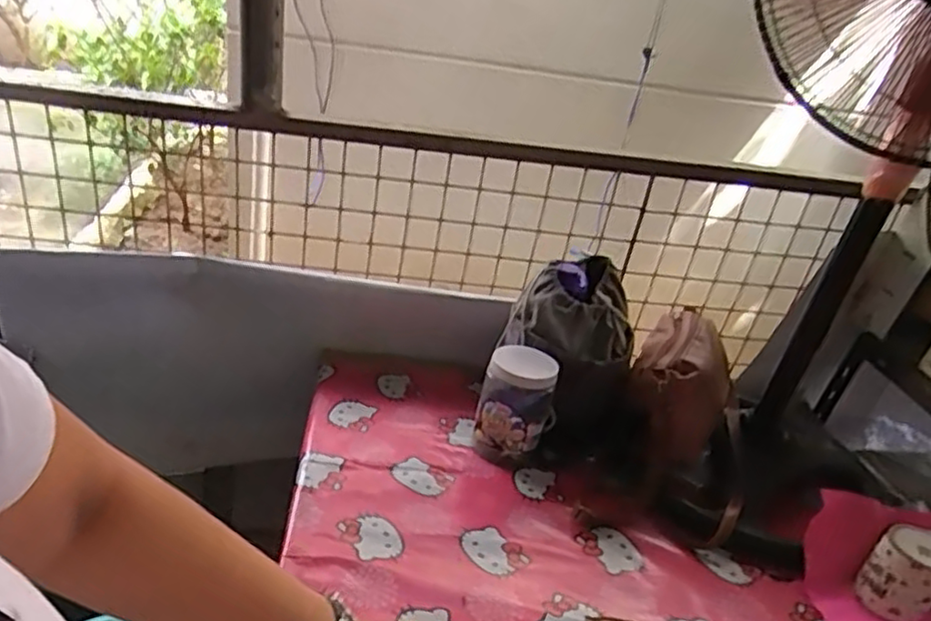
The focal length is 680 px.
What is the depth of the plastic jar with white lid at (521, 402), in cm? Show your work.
Endpoints: (531, 347), (506, 459)
True size ≈ 17.2 cm
Size in pixels = sqrt((531 - 506)^2 + (459 - 347)^2) = 115 px
Distance = focal length * true size / size in pixels = 680 * 17.2 / 115 = 101.7 cm
